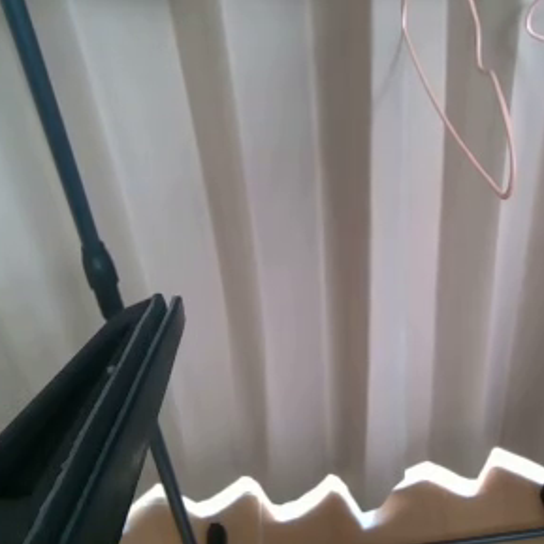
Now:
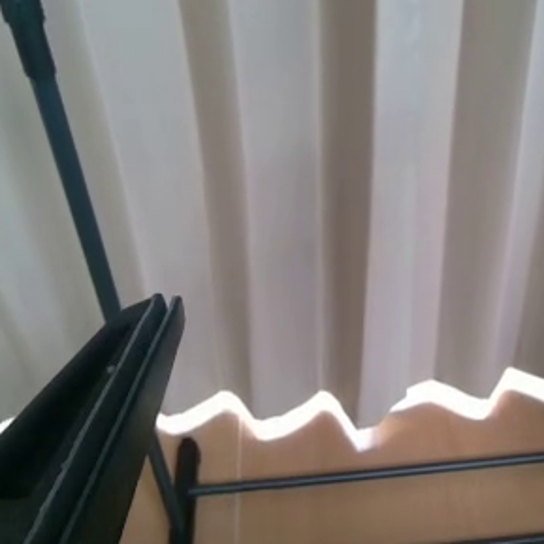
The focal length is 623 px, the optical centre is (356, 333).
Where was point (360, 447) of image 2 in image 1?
[366, 528]
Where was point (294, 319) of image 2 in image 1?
[306, 426]
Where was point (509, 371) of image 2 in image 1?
[495, 451]
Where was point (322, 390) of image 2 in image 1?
[331, 473]
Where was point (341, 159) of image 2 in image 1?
[345, 311]
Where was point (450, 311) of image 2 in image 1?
[441, 411]
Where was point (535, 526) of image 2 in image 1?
out of view
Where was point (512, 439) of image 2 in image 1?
[498, 518]
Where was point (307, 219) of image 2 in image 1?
[317, 351]
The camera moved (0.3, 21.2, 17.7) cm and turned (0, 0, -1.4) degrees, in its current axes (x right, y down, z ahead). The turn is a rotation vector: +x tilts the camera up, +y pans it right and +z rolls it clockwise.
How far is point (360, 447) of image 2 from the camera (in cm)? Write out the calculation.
Same point in image 1: (366, 528)
Lens distortion: small
With the camera's turn undone = (366, 528) rotated by (0, 0, 1.4) degrees = (361, 528)
Parallax in y = 528 - 447 = 81 px
Pixels from centre = 528 - 333 = 195 px
Depth = (focal length * move down - pixels from centre * move ahead) / parallax = (623 * 21.2 - 195 * 17.7) / 81 = (13207.6 - 3451.5) / 81 = 9756.1 / 81 = 120.4 cm
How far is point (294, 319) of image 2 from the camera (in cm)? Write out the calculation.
Same point in image 1: (306, 426)
Lens distortion: small
With the camera's turn undone = (306, 426) rotated by (0, 0, 1.4) degrees = (304, 425)
Parallax in y = 425 - 319 = 106 px
Pixels from centre = 425 - 333 = 92 px
Depth = (focal length * move down - pixels from centre * move ahead) / parallax = (623 * 21.2 - 92 * 17.7) / 106 = (13207.6 - 1628.4) / 106 = 11579.2 / 106 = 109.2 cm
